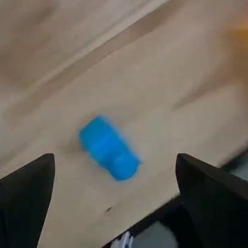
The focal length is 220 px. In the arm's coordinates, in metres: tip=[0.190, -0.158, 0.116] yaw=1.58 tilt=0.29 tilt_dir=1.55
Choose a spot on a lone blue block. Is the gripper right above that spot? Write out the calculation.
Lone blue block: at (109, 149)
Where the gripper would land: (70, 101)
Offset right in the image ~ 0.028 m
Offset up in the image ~ -0.037 m
Image right, in the arm's axes = (cos(yaw), sin(yaw)) = (cos(1.58), sin(1.58)) = (-0.009, 1.000)
Image up, in the arm's axes = (-sin(yaw), cos(yaw)) = (-1.000, -0.009)
Move = offset right * image right + offset up * image up = 0.028 * (-0.009, 1.000) + (-0.037) * (-1.000, -0.009) = (0.037, 0.028) m
Goal = tip + move = (0.190, -0.158) + (0.037, 0.028) = (0.227, -0.130) m
Distance to move = sqrt(0.037**2 + 0.028**2) = 0.046 m
Lined up (within 0.02 m)? 0.046 >= 0.02, so no
